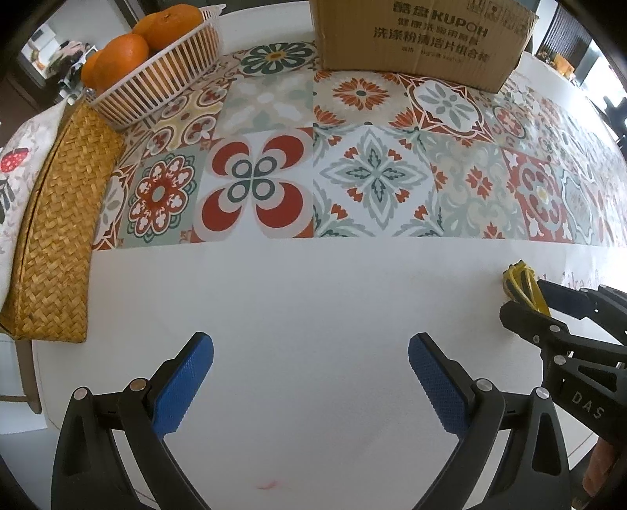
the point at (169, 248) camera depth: 6.5in
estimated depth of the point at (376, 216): 6.2in
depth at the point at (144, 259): 6.6in
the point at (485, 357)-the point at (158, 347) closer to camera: the point at (485, 357)
